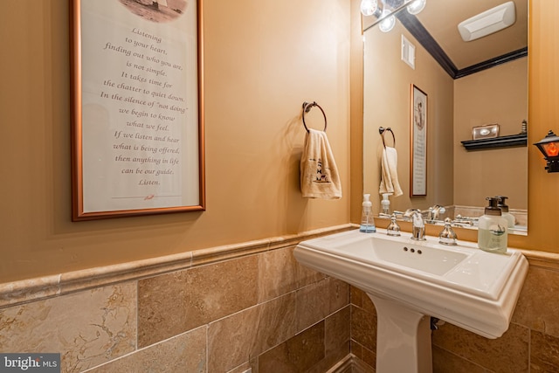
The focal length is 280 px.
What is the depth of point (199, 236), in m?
0.93
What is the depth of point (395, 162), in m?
1.36
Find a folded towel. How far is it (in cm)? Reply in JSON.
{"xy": [319, 169], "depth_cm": 115.6}
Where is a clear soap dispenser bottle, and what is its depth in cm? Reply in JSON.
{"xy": [493, 229], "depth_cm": 95.1}
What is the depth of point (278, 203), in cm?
113.3
